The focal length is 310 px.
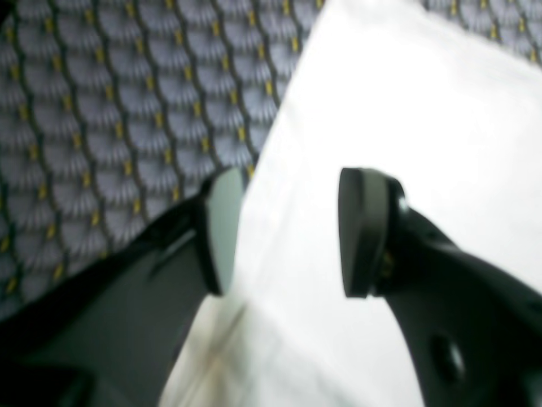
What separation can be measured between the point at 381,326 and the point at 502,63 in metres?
0.24

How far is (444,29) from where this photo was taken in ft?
0.80

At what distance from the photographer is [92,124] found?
232mm

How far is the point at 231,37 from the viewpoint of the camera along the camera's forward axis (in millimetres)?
241

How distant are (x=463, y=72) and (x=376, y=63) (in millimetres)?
74

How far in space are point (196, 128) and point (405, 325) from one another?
0.20 metres

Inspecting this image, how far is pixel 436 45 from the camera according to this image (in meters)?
0.24

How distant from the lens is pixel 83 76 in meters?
0.24

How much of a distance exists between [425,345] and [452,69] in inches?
9.71

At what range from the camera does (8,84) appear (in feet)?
0.77

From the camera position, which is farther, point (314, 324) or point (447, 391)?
point (314, 324)

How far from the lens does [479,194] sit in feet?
0.75

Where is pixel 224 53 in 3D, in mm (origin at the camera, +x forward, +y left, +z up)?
(240, 35, 115)

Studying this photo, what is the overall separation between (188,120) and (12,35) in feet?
0.47

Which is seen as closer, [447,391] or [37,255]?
[447,391]

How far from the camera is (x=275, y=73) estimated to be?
0.782 feet

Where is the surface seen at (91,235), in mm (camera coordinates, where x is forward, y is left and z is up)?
(223, 125, -22)

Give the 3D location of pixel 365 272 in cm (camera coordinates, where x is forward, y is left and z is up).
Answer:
(8.7, -2.8, -2.0)

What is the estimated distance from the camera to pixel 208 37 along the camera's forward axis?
24.1cm

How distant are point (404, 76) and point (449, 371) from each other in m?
0.23
